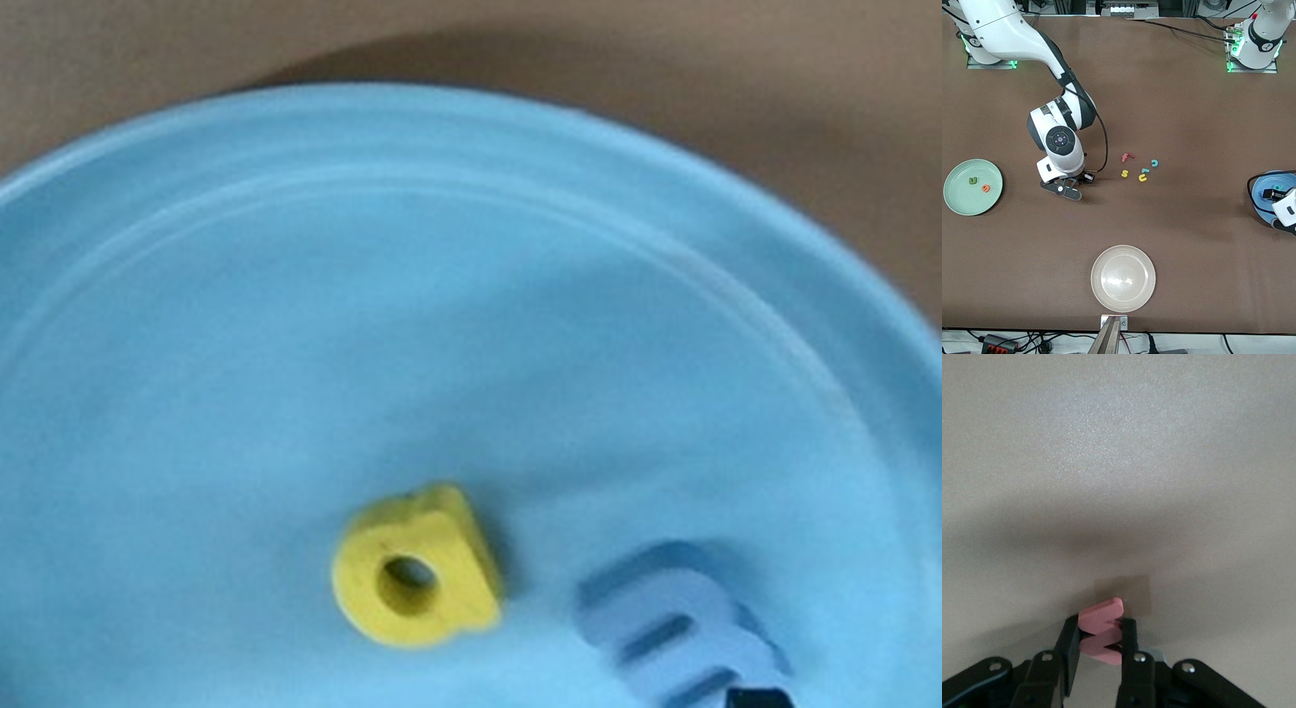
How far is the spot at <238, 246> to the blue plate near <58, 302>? 3.0 centimeters.
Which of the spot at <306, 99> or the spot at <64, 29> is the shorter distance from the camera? The spot at <306, 99>.
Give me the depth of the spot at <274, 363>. 19.5 centimeters.
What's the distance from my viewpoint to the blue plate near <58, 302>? 18.7 centimeters.
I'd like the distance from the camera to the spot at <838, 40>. 17.0 centimeters.
